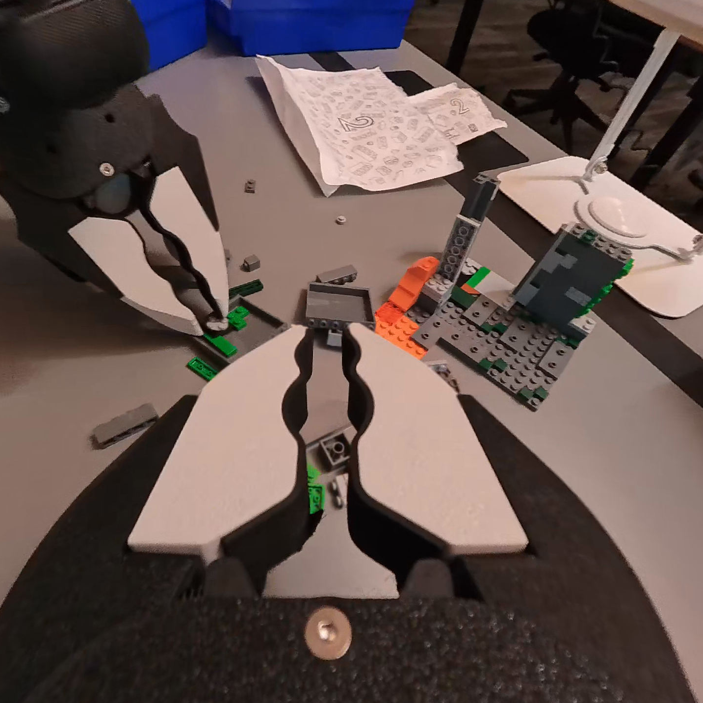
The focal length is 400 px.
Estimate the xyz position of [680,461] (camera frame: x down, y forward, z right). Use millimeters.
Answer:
(73, 275, 214)

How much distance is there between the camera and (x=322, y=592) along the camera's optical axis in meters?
0.19

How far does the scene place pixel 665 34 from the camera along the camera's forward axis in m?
0.36

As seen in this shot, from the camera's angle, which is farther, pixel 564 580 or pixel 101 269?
pixel 101 269

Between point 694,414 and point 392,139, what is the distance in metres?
0.38

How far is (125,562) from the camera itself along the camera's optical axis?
5.9 cm

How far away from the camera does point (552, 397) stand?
28.7 cm

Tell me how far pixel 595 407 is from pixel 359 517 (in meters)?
0.27

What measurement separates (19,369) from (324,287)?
20.3 cm

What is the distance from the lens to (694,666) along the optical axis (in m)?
0.20

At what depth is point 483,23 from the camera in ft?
10.98

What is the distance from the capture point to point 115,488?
6.9cm

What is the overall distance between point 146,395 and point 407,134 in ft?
1.30

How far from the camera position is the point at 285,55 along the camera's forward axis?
0.56 meters

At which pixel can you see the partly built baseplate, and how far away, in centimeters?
(514, 343), 30.2 centimeters

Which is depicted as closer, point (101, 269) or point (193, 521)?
point (193, 521)

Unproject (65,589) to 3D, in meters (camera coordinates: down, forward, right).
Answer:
(0.035, 0.055, -0.042)
